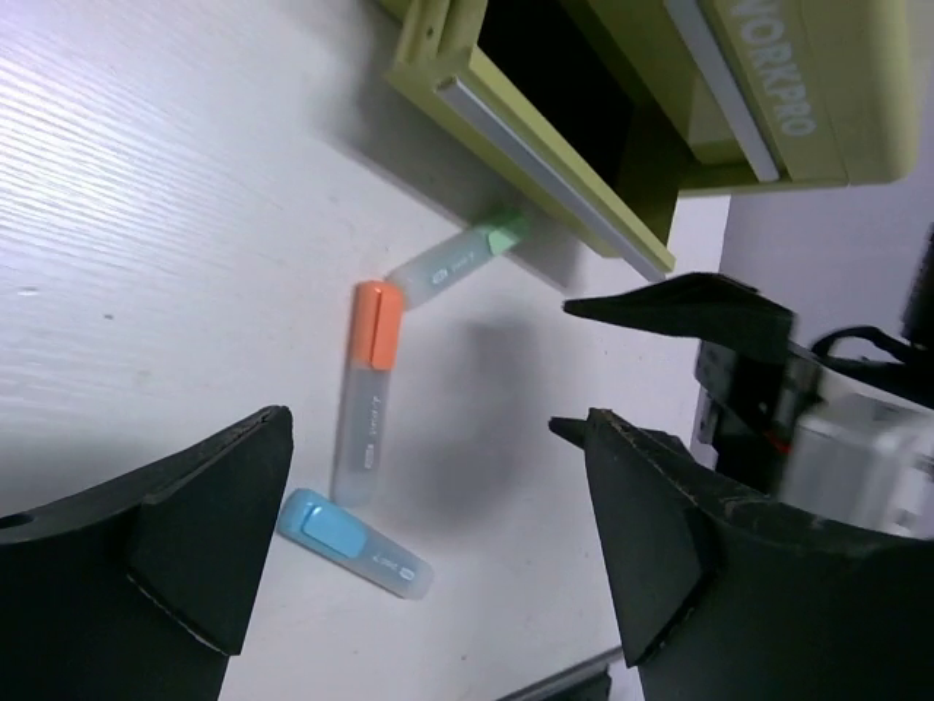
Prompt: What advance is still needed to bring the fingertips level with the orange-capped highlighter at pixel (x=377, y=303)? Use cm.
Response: That'd be 12.3cm.

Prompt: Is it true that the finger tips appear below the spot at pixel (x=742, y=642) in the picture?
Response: No.

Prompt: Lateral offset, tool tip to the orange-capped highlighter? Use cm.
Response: I'd say 3.6cm left.

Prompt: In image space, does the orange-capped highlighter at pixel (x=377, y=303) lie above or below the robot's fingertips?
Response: The orange-capped highlighter at pixel (x=377, y=303) appears above the robot's fingertips in the picture.

